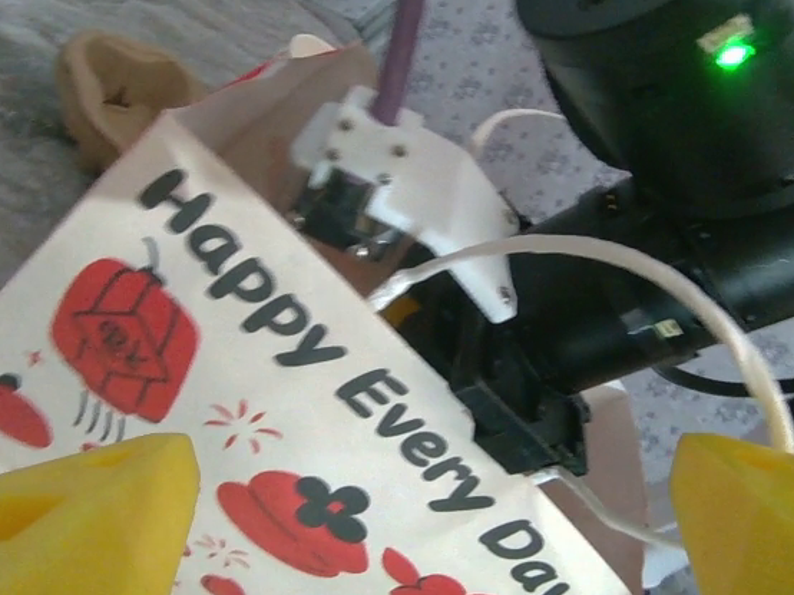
Forward distance along the tool axis, fingertips to the bag at pixel (175,308)?
A) 2.3 centimetres
B) 3.8 centimetres
C) 1.3 centimetres
D) 6.5 centimetres
Answer: D
For alignment with the bag at pixel (175,308), would you move the gripper left or right?
A) right
B) left
Answer: B
